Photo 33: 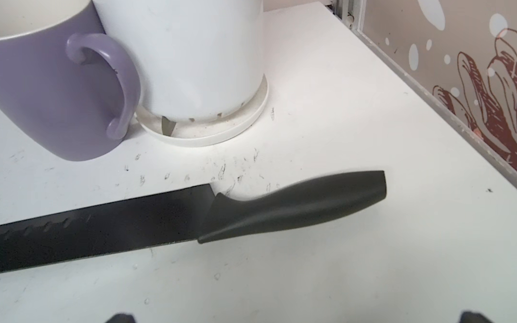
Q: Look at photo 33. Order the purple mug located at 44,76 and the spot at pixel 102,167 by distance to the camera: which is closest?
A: the purple mug located at 44,76
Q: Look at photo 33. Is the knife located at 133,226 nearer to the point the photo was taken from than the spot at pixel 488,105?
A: yes
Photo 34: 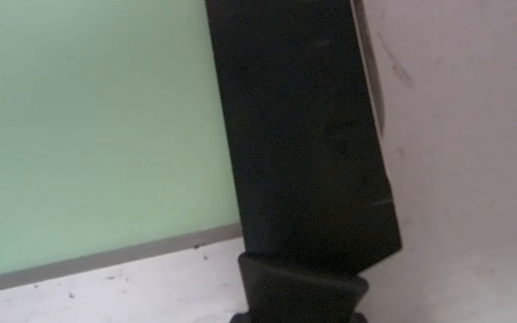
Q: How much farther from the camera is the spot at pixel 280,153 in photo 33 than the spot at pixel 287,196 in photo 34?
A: 0.174 m
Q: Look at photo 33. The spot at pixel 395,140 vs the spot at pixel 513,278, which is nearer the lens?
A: the spot at pixel 513,278
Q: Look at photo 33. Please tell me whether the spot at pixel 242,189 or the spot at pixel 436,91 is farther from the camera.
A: the spot at pixel 436,91
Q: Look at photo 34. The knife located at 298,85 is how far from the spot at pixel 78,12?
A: 0.076 m
